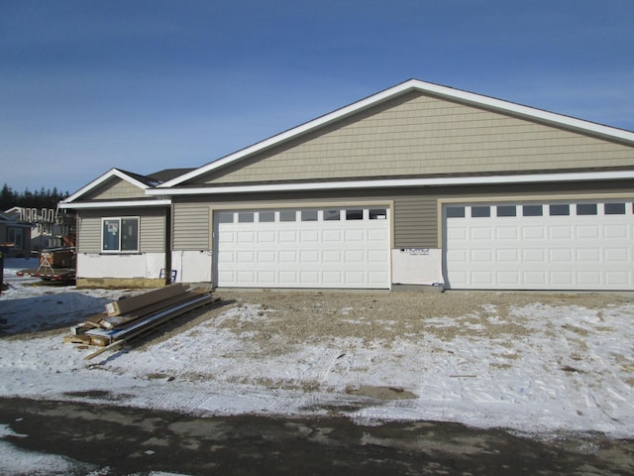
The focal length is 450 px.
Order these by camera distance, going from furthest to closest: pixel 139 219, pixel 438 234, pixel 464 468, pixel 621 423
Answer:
pixel 139 219
pixel 438 234
pixel 621 423
pixel 464 468

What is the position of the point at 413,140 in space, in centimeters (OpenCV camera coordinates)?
(269, -272, 1257)

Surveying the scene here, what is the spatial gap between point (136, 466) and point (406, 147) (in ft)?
34.7

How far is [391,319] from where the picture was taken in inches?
357

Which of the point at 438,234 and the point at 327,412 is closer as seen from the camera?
the point at 327,412

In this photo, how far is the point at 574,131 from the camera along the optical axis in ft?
38.3

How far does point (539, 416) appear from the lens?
5.01 meters

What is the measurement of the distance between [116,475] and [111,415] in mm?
1668

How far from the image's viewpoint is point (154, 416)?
5.19 meters

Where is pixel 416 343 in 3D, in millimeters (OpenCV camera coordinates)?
(1677, 1778, 7609)

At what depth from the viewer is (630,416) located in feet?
16.3

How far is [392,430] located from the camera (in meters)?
4.68

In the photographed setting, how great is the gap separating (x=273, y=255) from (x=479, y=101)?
703cm

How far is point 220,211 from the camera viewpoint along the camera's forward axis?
1347 cm

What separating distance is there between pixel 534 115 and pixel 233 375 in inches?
394

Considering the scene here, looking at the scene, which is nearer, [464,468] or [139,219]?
[464,468]

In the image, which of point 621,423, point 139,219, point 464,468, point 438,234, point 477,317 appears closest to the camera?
point 464,468

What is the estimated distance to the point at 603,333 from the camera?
7.69 meters

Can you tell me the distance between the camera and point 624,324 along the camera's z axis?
810cm

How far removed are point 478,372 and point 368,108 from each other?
8.58 metres

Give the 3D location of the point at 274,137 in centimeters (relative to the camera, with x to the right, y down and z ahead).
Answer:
(-122, -290, 1305)

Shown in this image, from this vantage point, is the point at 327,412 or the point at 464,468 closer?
the point at 464,468

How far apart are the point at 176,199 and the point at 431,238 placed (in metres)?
7.63
